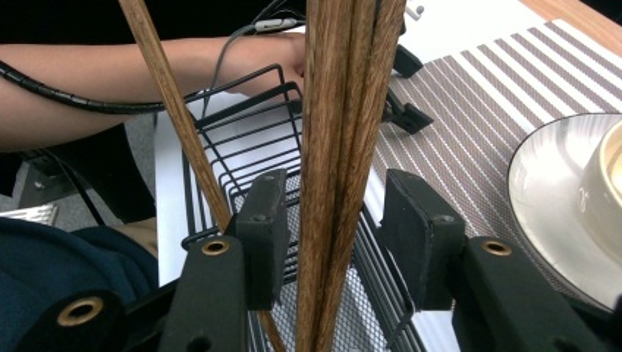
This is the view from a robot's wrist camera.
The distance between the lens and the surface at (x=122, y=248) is 34.6 cm.
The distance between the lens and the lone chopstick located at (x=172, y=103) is 10.3 cm.
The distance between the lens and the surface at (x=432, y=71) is 37.6 cm.
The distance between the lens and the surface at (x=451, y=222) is 7.2 cm.
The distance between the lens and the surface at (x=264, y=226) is 7.3 cm.
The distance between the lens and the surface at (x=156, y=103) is 31.8 cm.
